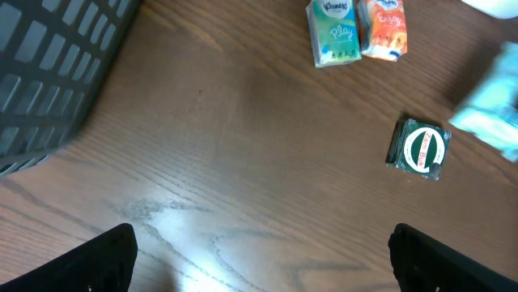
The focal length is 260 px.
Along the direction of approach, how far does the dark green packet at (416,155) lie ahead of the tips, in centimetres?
21.6 centimeters.
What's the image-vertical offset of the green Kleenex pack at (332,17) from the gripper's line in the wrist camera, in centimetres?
7.3 centimeters up.
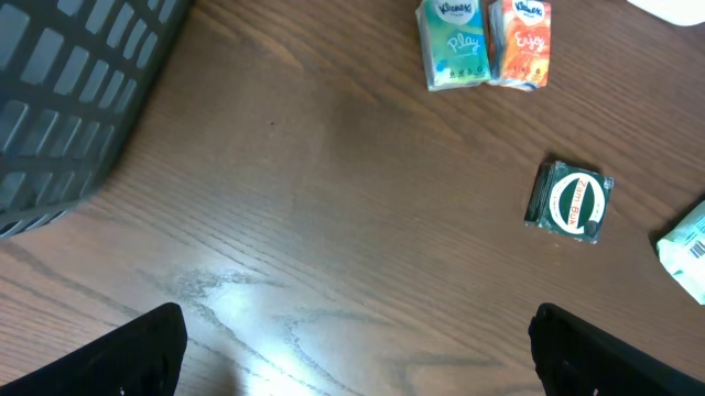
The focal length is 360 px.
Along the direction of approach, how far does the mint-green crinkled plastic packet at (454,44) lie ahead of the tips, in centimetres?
25.6 centimeters.
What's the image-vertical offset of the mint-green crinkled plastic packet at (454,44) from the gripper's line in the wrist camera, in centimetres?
5.7 centimeters up.
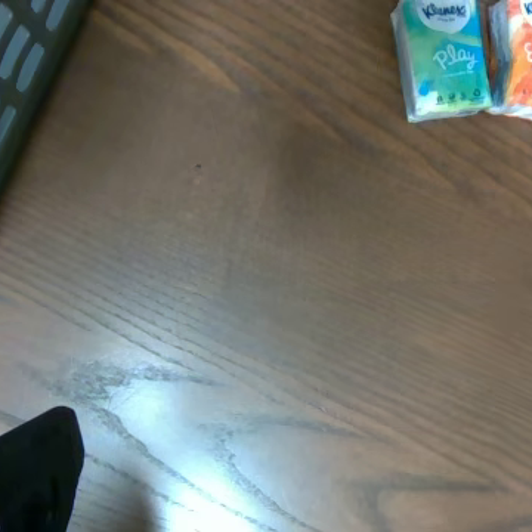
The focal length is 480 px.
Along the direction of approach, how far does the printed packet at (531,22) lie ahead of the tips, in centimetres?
26.9 centimeters.
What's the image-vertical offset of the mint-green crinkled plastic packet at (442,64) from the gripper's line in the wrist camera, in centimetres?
5.5 centimeters up.
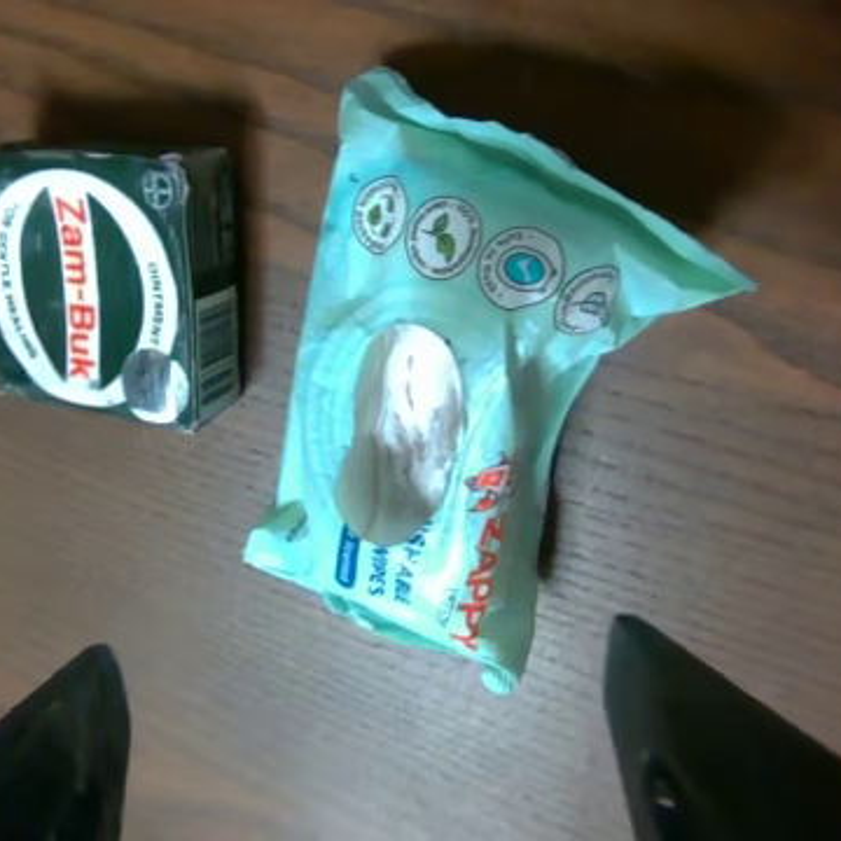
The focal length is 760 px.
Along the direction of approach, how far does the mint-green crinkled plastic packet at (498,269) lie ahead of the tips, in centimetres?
5.4 centimeters.
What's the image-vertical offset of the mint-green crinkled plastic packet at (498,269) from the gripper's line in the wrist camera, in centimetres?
4.1 centimeters up.
